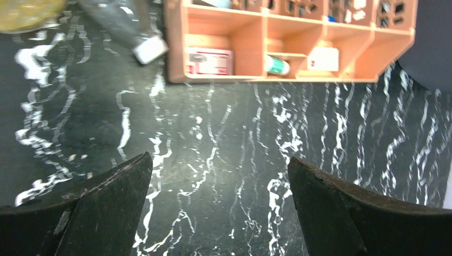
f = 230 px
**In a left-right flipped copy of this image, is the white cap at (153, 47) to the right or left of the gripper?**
right

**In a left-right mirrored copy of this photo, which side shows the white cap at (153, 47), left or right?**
right

